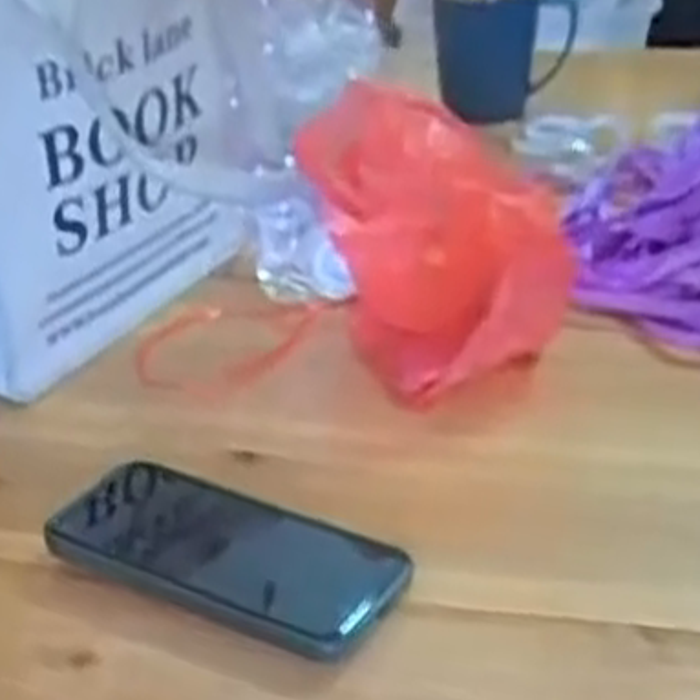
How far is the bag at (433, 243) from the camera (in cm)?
71.7
